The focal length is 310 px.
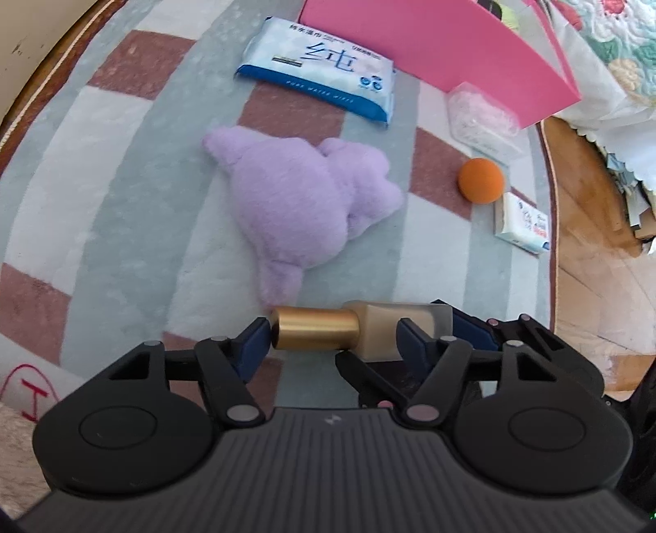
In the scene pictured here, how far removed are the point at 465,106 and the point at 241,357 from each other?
274 mm

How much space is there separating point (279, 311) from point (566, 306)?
371 mm

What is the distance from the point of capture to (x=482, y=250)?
24.6cm

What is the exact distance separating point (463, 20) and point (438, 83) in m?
0.085

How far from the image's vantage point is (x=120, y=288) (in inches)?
5.55

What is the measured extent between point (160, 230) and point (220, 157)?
0.054 meters

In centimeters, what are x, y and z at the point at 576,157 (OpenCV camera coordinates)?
(46.0, -17.8, 41.3)

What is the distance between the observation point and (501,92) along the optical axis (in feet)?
0.802

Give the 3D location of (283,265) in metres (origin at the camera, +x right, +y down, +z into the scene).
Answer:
(-0.024, 0.007, 0.158)

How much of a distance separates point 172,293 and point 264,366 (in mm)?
66

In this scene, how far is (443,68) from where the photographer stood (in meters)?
0.236

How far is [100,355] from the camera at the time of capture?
0.129 meters

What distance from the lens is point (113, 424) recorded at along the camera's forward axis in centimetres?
4.5

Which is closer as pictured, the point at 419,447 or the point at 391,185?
the point at 419,447

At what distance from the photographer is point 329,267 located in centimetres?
19.0

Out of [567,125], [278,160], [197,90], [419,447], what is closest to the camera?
[419,447]

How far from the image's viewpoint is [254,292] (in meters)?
0.170

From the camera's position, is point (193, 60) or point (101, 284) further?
point (193, 60)

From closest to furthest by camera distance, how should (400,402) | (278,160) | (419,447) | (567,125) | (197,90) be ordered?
(419,447) < (400,402) < (278,160) < (197,90) < (567,125)

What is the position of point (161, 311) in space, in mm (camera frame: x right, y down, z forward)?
(-93, 32, 149)

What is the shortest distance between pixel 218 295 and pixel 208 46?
0.188 m

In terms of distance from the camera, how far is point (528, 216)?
9.91 inches

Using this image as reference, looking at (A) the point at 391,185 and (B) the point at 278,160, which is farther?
(A) the point at 391,185
